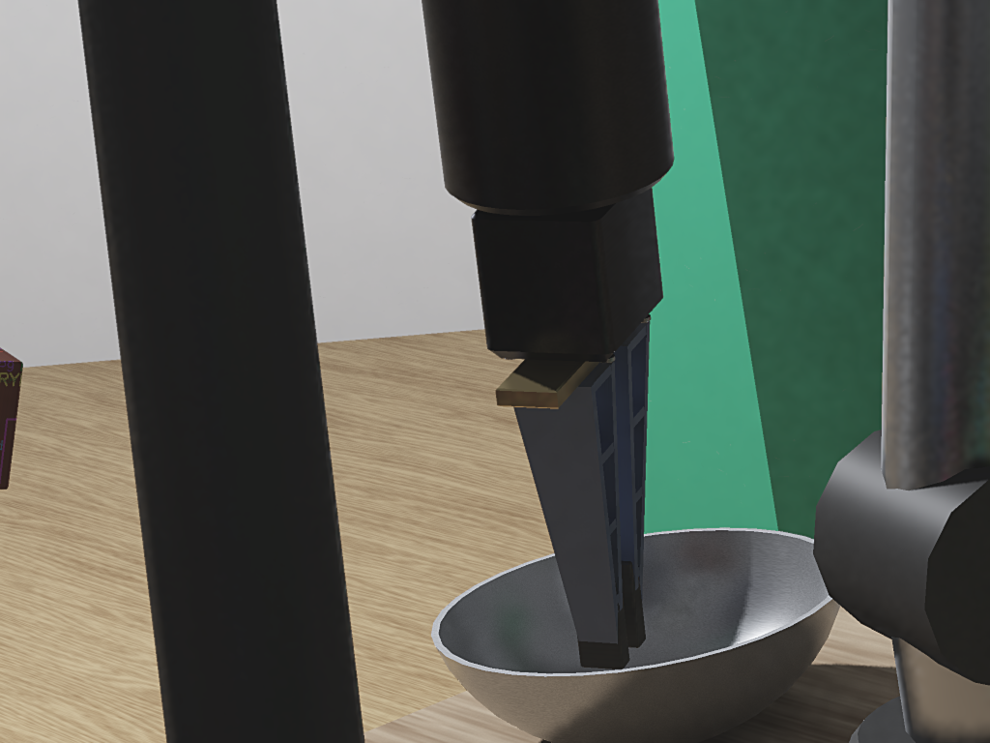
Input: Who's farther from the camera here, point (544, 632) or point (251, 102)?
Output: point (544, 632)
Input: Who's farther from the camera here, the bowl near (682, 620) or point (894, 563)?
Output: the bowl near (682, 620)
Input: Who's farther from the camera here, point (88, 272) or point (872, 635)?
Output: point (88, 272)
